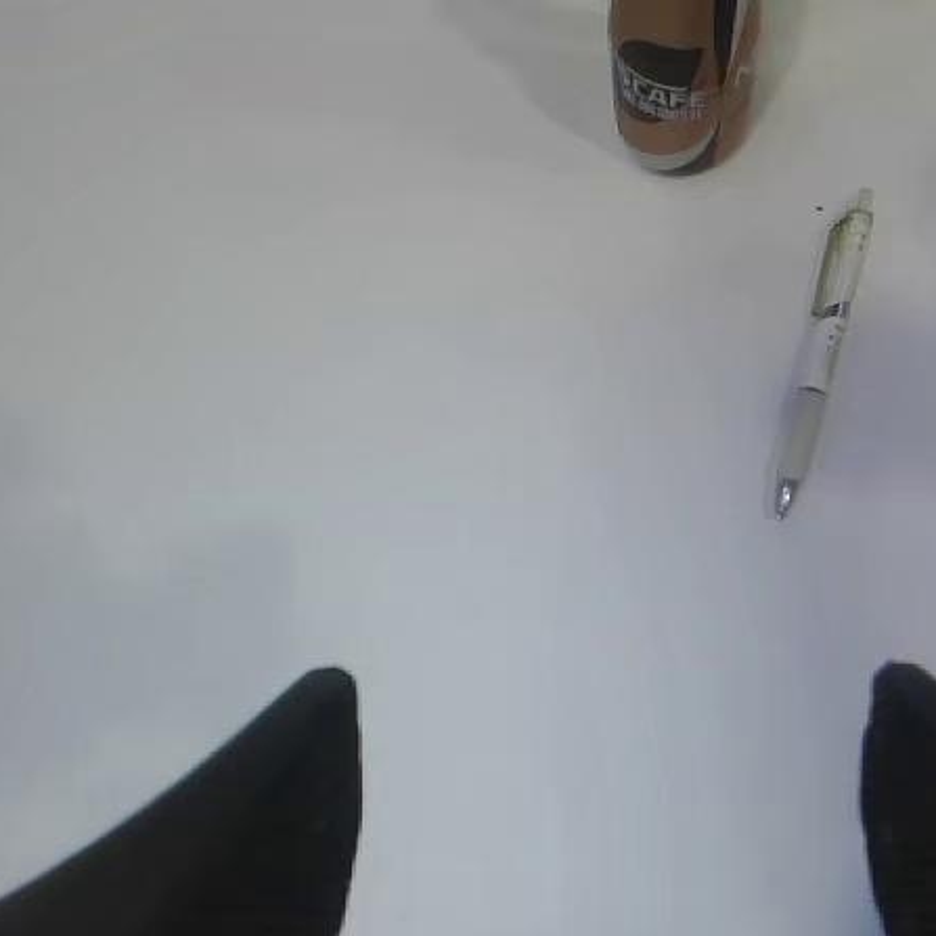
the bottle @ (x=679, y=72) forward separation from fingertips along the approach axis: 30.5 centimeters.
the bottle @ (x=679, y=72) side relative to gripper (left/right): Right.
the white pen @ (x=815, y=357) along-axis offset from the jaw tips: 30.5 centimeters.
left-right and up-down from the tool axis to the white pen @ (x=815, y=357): Right: 8.6 centimeters, down: 3.5 centimeters.
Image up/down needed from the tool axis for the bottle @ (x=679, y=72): Up.
